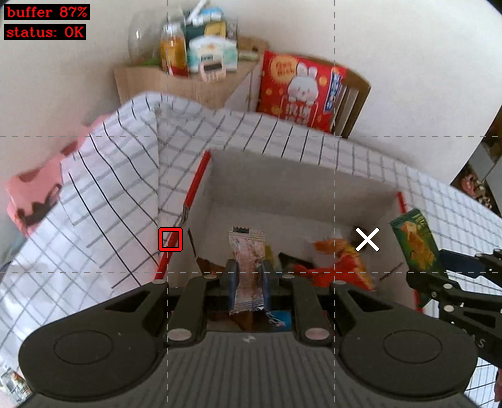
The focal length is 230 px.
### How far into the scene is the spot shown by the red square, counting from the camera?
around 0.213 m

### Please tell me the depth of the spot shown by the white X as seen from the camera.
around 0.342 m

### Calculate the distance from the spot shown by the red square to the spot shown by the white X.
around 0.295 m

